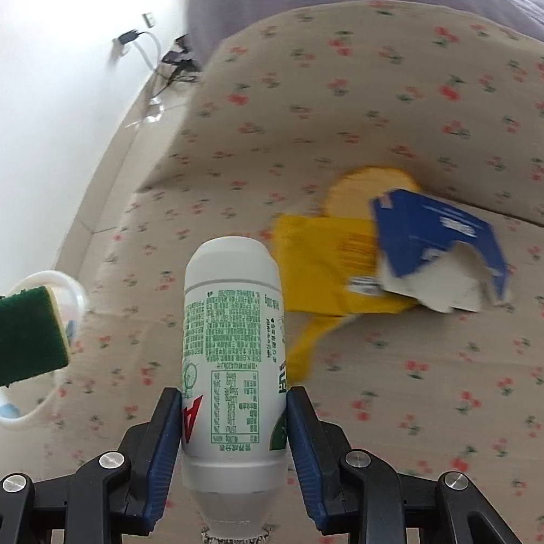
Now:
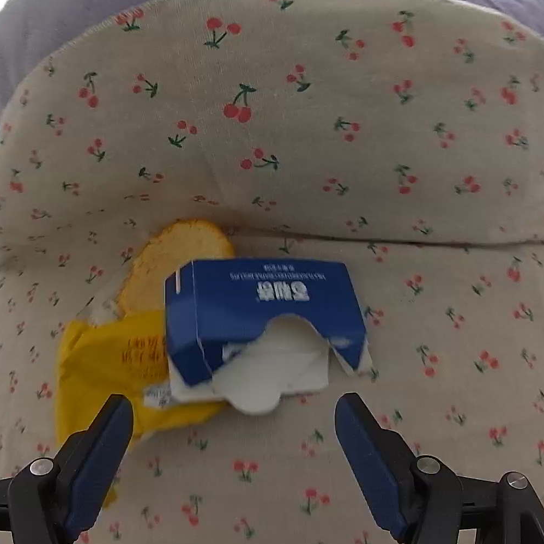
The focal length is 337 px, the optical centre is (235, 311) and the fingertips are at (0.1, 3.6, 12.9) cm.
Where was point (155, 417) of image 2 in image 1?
[361, 302]
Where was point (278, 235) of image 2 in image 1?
[443, 196]
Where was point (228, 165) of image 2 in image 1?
[434, 127]
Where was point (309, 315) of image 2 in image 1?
[477, 247]
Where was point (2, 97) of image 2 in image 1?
[225, 28]
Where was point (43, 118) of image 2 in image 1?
[288, 50]
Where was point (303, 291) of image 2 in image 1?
[471, 231]
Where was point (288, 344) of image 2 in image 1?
[458, 268]
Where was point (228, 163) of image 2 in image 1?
[434, 125]
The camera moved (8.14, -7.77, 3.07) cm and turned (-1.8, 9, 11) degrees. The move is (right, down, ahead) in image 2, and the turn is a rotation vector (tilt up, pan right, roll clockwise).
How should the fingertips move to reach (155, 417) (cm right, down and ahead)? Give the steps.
Match in image 1: (361, 302)
Lens distortion: small
Without the rotation = (361, 302) rotated by (1.8, -9, -11) degrees = (299, 274)
Parallax in x = 299 - 155 = 144 px
Pixels from centre = 299 - 235 = 64 px
Depth = (focal length * move right - pixels from centre * move ahead) / parallax = (337 * 8.14 - 64 * 3.07) / 144 = (2743.18 - 196.48) / 144 = 2546.7 / 144 = 17.7 cm
Right of the camera: about -4.4 cm
Down from the camera: about 5.9 cm
From the fingertips = (right, down, depth) - fingertips = (-4.4, 5.9, 17.7) - (0.1, 3.6, 12.9) = (-4.5, 2.3, 4.8) cm
Would closing now pinch that exact spot? no
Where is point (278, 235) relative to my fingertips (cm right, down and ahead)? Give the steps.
Match in image 1: (443, 196)
Lens distortion: too large to triangulate
Estimated depth: about 20.9 cm
Right of the camera = (x - centre x) * depth / focal length = (278 - 235) * 20.9 / 337 = 2.7 cm
Down from the camera = (y - centre y) * depth / focal length = (235 - 311) * 20.9 / 337 = -4.7 cm
From the fingertips = (right, down, depth) - fingertips = (2.7, -4.7, 20.9) - (0.1, 3.6, 12.9) = (2.6, -8.3, 8.0) cm
Would closing now pinch that exact spot? no
